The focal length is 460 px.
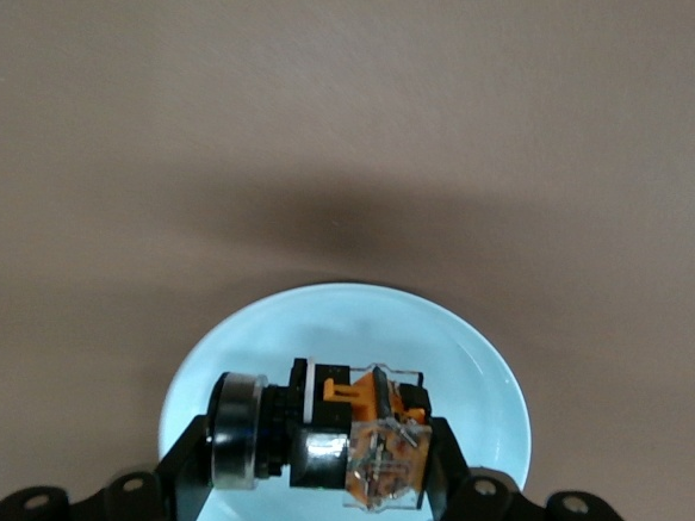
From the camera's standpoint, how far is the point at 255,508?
25.3cm

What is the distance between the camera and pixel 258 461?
0.134 meters

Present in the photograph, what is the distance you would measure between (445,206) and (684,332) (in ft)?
0.462

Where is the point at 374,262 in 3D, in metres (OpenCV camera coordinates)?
(0.013, 0.001, 0.222)

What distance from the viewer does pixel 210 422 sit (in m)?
0.134

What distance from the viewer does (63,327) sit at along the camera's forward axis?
0.760 ft

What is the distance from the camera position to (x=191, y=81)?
0.668 feet

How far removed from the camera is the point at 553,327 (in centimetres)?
22.9

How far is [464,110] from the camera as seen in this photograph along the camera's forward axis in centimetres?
20.5

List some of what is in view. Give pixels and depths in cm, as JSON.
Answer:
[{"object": "orange switch", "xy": [328, 433], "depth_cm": 12.9}]

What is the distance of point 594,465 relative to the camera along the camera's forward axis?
24.8 cm

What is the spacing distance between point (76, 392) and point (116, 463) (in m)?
0.045

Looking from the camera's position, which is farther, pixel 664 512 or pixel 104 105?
pixel 664 512

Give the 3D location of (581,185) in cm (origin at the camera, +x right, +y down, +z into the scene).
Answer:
(10.9, -3.5, 21.3)

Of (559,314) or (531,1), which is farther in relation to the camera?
(559,314)

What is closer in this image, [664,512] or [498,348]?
[498,348]

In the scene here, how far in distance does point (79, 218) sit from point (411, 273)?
0.160 metres

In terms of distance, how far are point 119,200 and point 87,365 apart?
3.49 inches
